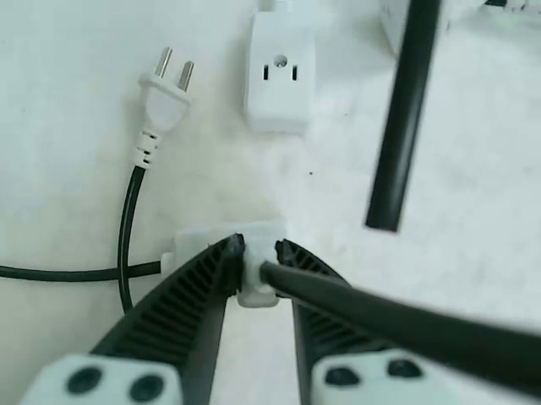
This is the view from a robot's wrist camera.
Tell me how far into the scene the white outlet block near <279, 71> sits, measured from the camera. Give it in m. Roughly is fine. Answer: 0.16 m
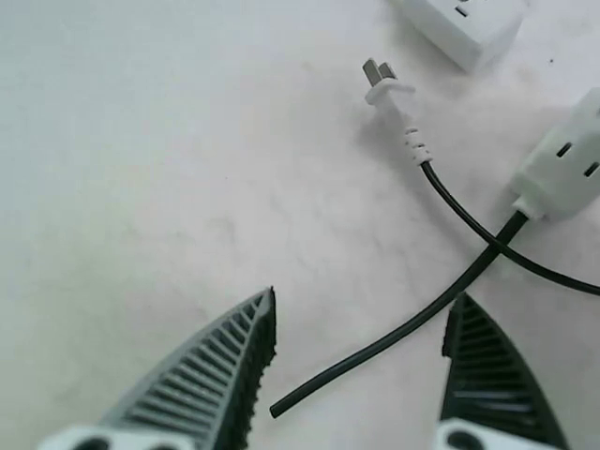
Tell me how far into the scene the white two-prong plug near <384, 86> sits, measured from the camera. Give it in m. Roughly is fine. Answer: 0.19 m
